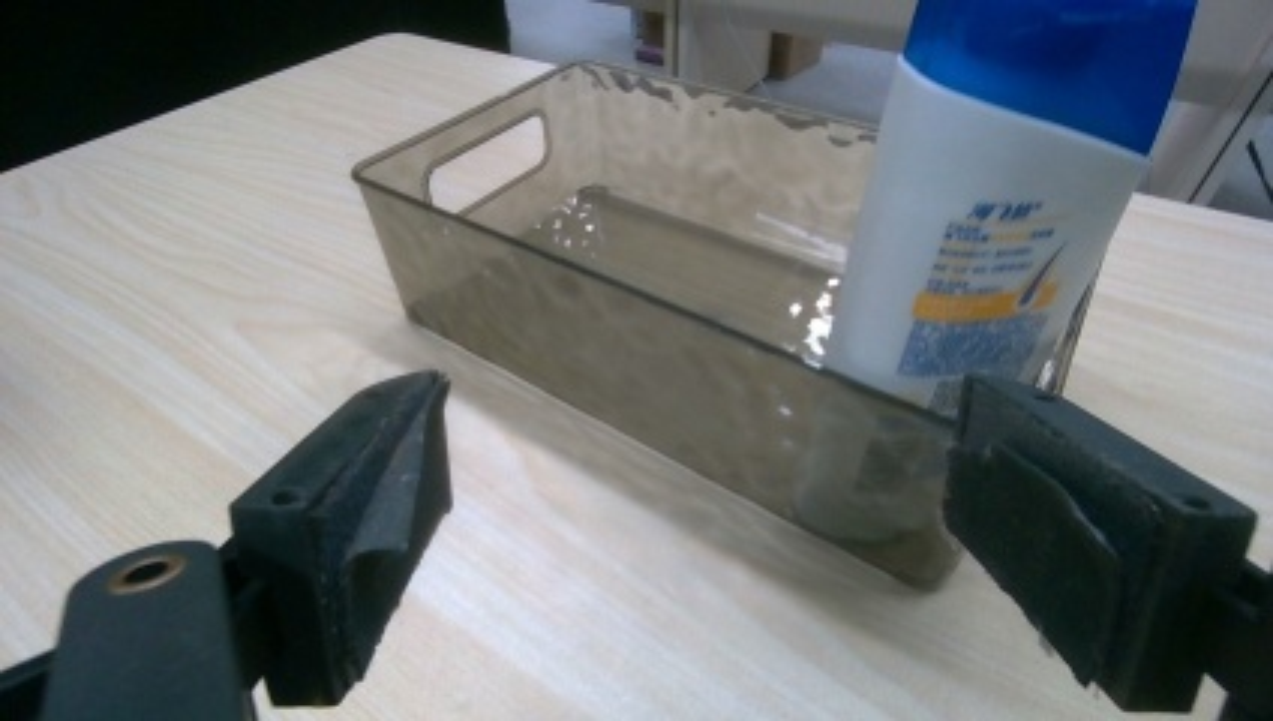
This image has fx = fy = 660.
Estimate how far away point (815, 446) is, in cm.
19.3
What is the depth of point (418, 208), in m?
0.245
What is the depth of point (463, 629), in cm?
20.5
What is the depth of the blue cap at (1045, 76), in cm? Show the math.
True size ≈ 4.5 cm
Edge pixels: (929, 76), (1178, 76)
Size in pixels = 1178 − 929 = 249 px
Distance = focal length × true size / size in pixels = 660 × 4.5 / 249 = 11.9 cm
